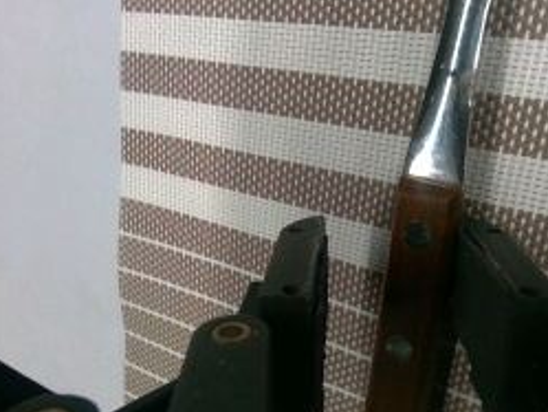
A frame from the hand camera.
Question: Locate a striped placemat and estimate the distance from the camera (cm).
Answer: [245, 128], 13.6 cm

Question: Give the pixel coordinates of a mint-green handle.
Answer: can't see any mint-green handle

